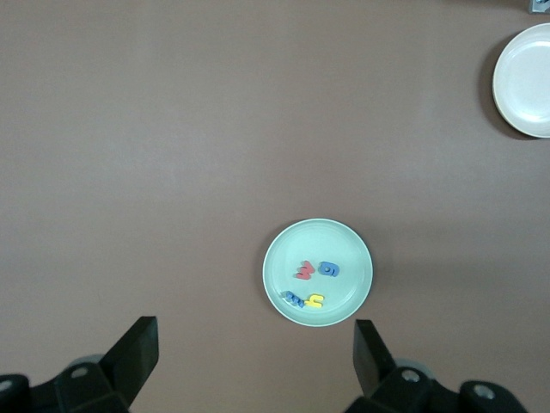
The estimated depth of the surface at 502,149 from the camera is 24.3 inches.
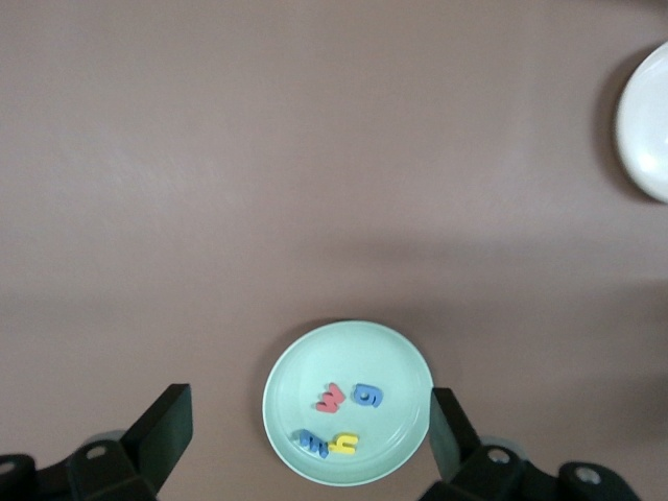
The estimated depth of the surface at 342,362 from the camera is 18.8 inches.
